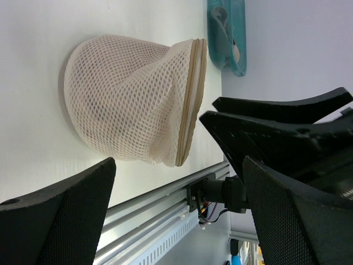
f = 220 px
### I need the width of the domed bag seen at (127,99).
6.0 inches

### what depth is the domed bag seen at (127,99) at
8.8 inches

